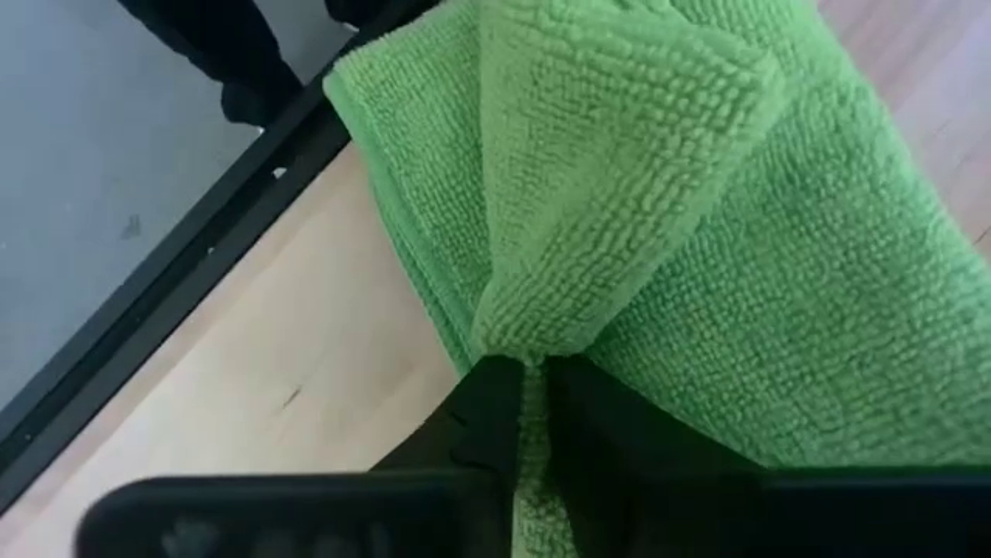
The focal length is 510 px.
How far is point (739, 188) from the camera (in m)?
0.101
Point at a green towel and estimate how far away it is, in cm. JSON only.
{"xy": [661, 210], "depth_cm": 8.9}
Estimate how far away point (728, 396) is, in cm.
10.0
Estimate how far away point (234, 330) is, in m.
0.125
